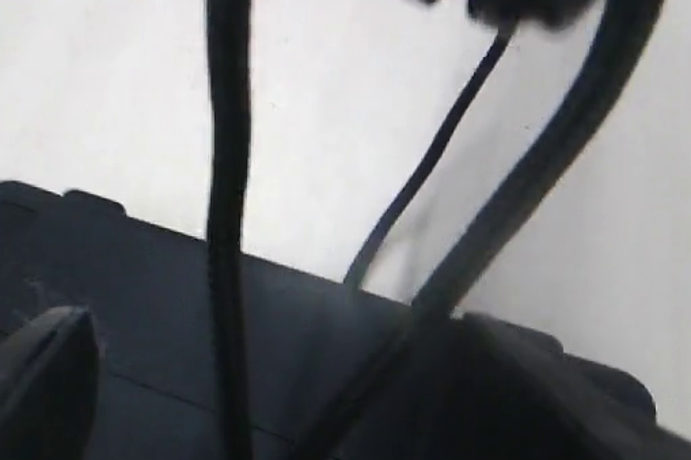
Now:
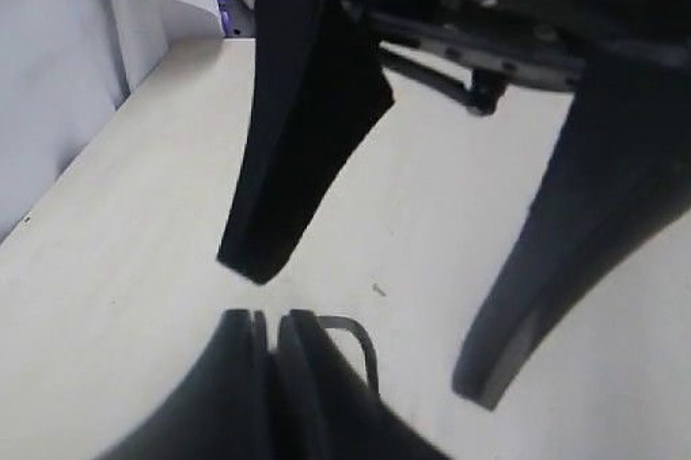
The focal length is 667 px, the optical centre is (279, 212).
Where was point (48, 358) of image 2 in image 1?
out of view
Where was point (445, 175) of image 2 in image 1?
out of view
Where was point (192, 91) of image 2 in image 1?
out of view
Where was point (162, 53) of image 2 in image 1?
out of view
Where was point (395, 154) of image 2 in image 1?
out of view
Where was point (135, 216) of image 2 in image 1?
out of view
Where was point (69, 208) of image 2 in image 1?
out of view
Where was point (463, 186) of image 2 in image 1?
out of view
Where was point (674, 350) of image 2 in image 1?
out of view
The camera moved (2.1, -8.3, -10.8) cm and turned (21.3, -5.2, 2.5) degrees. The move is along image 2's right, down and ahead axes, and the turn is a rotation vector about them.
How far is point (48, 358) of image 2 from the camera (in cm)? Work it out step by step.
Same point in image 1: out of view, so can't triangulate
Estimated depth ≈ 57.4 cm
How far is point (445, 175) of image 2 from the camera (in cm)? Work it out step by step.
Same point in image 1: out of view, so can't triangulate
Estimated depth ≈ 69.8 cm
